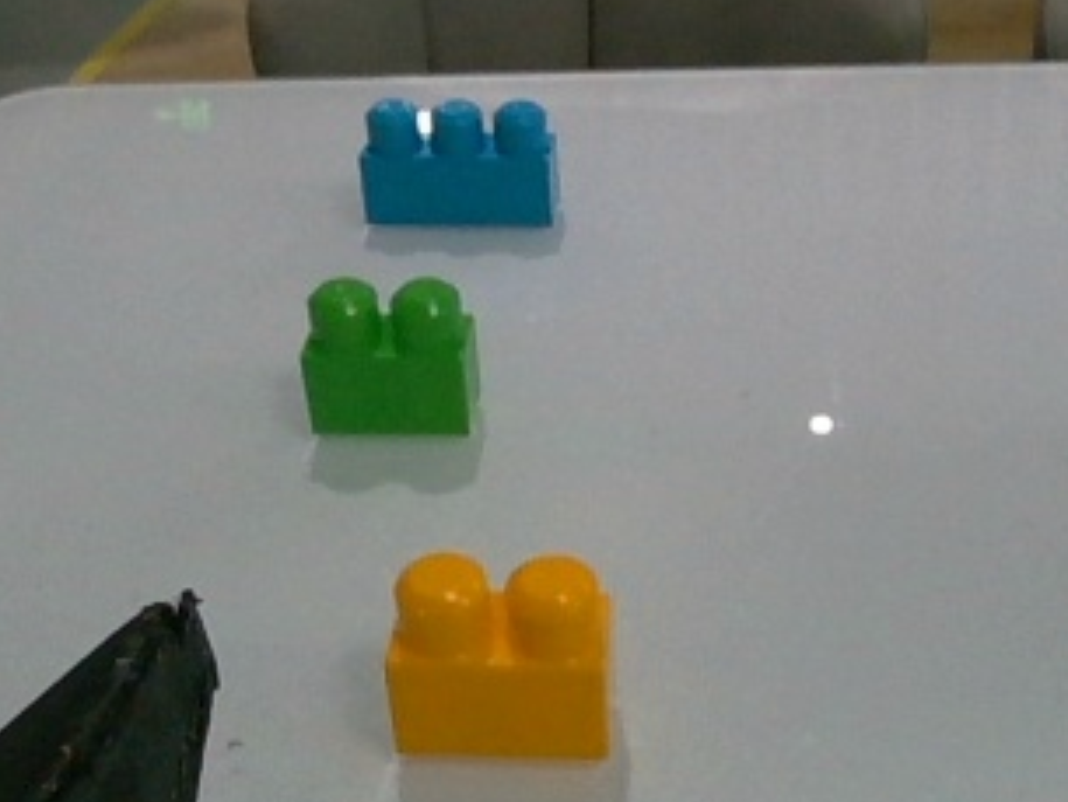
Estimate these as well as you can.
Q: Width of the yellow block greater than 6 inches? (Y/N)
A: N
